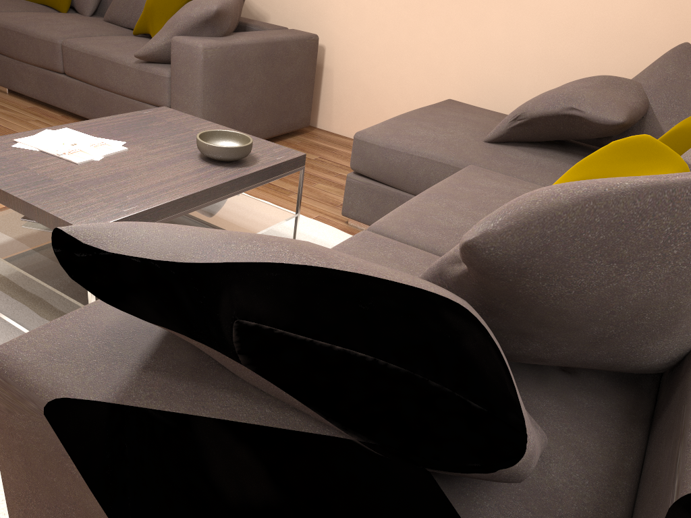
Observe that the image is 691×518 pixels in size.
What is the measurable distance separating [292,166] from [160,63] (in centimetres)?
180

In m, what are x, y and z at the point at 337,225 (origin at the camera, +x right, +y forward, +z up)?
(-0.04, 3.32, 0.19)

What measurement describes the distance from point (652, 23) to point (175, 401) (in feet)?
12.1

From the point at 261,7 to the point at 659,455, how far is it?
4627mm

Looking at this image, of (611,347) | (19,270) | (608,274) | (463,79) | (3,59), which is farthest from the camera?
(3,59)

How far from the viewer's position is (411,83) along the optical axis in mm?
4403

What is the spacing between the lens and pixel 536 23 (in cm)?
382

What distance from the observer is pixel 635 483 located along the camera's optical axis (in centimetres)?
117

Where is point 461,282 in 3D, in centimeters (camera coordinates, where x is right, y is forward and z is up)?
(21, 111, -4)

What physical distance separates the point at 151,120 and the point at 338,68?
7.53ft

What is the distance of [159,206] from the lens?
6.37 feet

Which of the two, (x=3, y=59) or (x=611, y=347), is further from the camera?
(x=3, y=59)

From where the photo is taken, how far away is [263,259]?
878mm

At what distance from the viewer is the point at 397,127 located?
10.4 ft

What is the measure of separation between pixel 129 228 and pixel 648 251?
0.82 meters

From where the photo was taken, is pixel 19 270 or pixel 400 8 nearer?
pixel 19 270

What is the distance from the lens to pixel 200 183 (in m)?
2.14

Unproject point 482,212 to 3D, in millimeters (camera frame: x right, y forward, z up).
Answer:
(502, 2199, 170)

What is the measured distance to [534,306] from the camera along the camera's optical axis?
1.03 metres

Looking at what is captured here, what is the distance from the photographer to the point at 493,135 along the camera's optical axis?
118 inches

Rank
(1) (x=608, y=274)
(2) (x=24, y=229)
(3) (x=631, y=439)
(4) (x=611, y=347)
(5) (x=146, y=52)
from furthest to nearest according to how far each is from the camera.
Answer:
(5) (x=146, y=52)
(2) (x=24, y=229)
(3) (x=631, y=439)
(4) (x=611, y=347)
(1) (x=608, y=274)

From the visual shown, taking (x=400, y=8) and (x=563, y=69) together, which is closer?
(x=563, y=69)

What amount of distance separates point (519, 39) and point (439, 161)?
5.10ft
